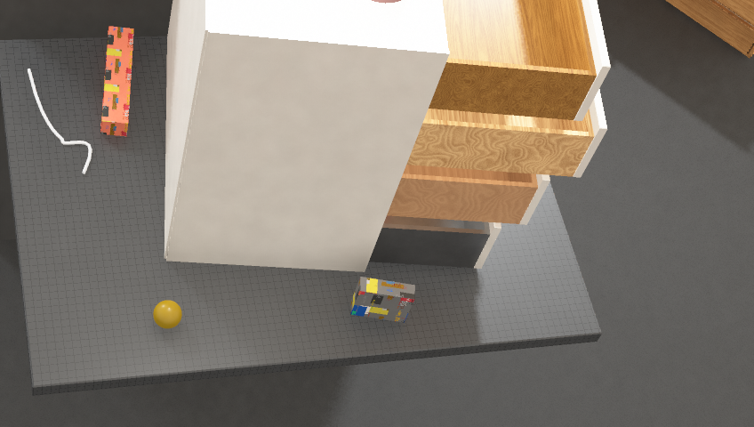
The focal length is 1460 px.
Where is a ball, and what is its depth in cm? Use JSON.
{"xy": [167, 314], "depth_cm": 218.2}
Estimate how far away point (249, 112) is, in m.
1.991
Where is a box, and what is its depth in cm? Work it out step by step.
Pixel: (382, 299)
Opposite edges: (353, 295), (412, 304)
Apparent size = √((412 − 353)² + (304 − 295)²) = 60 px
Actual size ≈ 9.3 cm
Distance = focal length × actual size / apparent size = 1460 × 9.3 / 60 = 226.3 cm
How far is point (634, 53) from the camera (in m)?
3.832
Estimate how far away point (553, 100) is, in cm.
203.9
